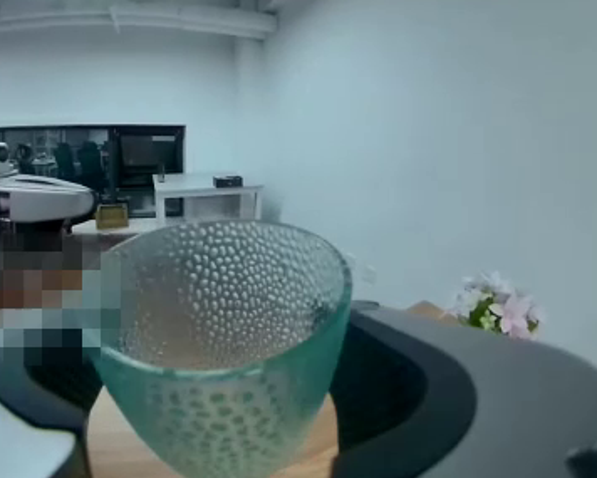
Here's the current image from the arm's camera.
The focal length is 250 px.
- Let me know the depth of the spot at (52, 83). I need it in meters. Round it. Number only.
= 1.42
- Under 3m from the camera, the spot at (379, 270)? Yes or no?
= Yes.
